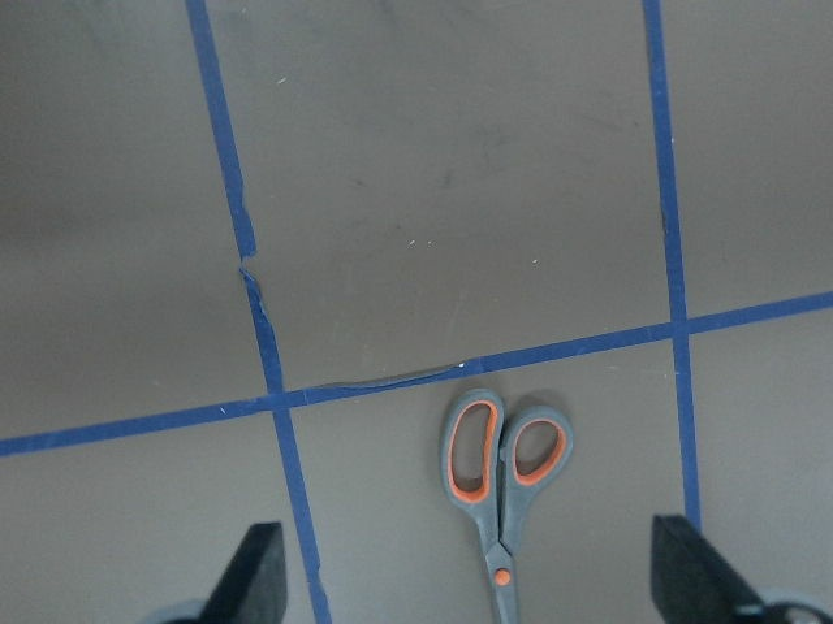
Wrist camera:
Work out how far the scissors at (496,506) is from the camera's viewpoint.
[1] 36 centimeters
[2] 21 centimeters
[3] 13 centimeters
Answer: 1
Figure out whether the scissors at (496,506) lies left or right of the hand.
[1] left
[2] right
Answer: 2
